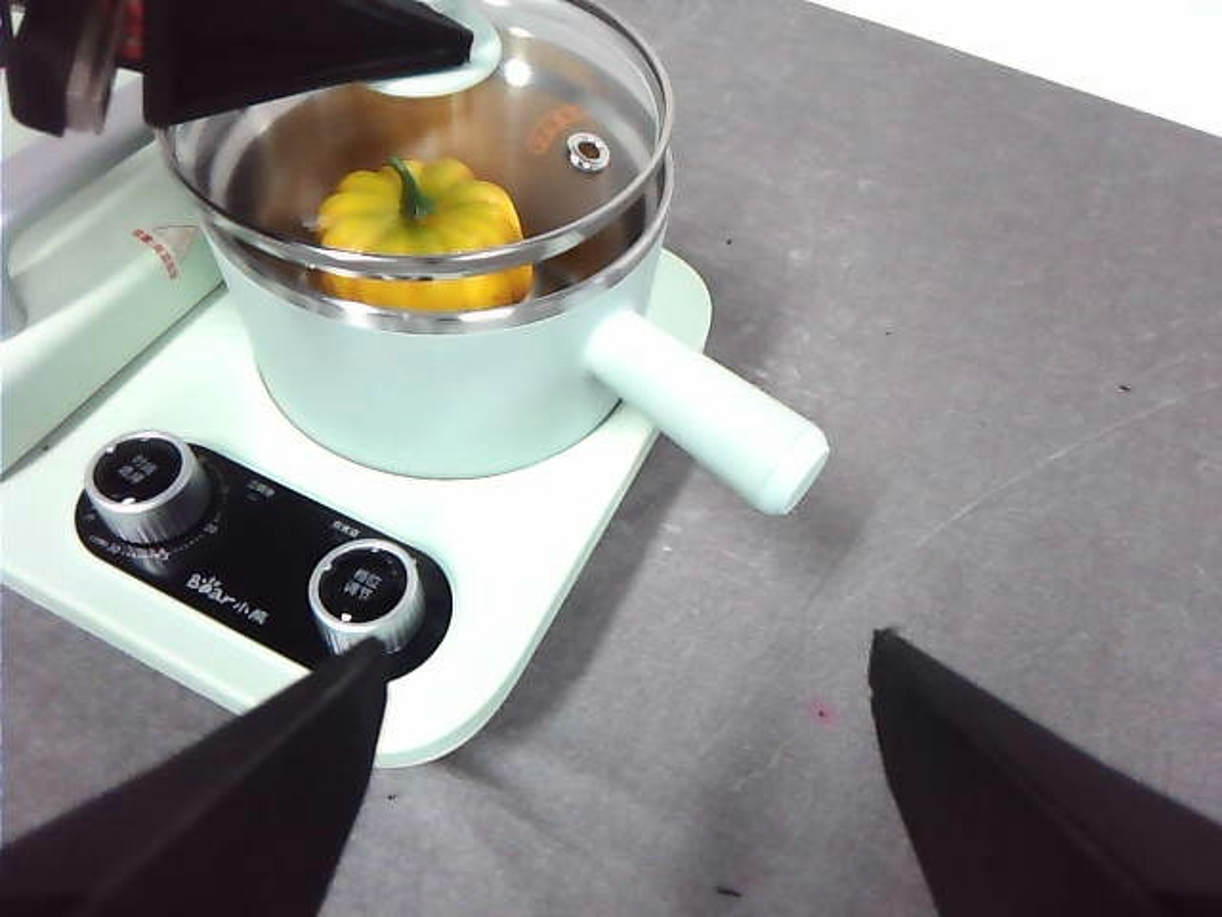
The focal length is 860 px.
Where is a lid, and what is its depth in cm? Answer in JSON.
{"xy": [566, 125], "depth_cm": 32.4}
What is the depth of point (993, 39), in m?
0.64
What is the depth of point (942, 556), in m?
0.39
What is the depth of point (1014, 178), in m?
0.56
